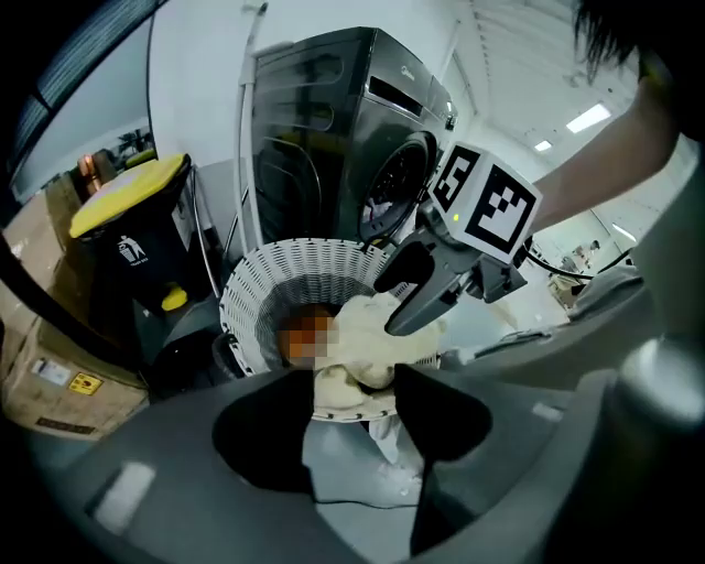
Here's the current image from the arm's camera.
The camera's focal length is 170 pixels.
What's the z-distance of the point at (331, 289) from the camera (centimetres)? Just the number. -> 55.1
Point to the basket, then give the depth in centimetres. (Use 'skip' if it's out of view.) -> (256, 288), 36.4 cm
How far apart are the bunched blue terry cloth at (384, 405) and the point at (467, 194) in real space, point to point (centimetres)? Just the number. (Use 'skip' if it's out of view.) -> skip
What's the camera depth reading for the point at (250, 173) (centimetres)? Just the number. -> 33.2
